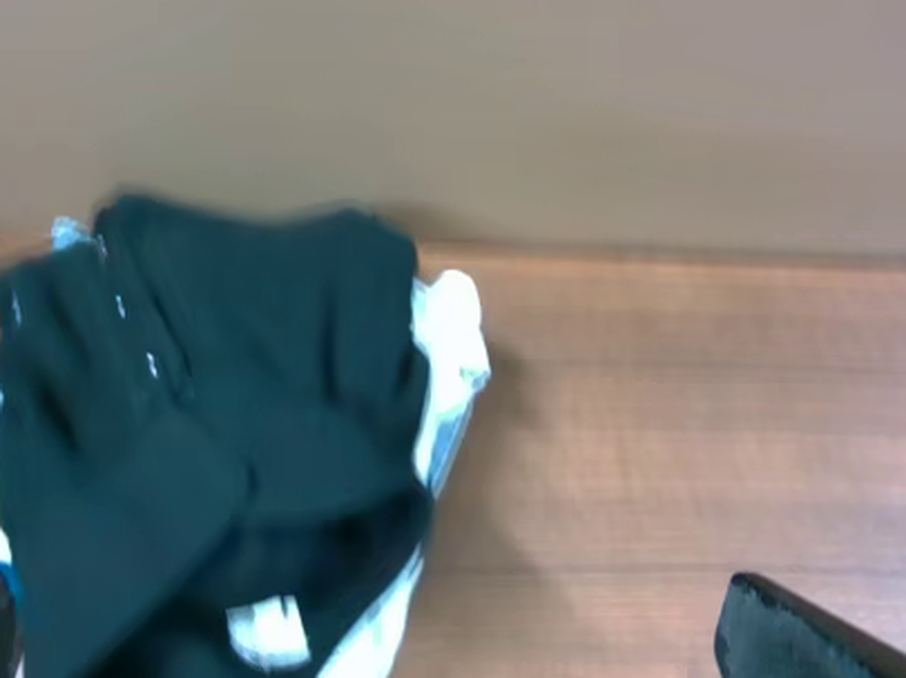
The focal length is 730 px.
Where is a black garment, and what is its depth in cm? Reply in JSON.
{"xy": [206, 362], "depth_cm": 31.9}
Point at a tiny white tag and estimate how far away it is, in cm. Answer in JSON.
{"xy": [266, 625], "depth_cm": 29.8}
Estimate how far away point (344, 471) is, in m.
0.293
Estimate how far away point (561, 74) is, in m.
0.390
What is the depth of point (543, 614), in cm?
41.9
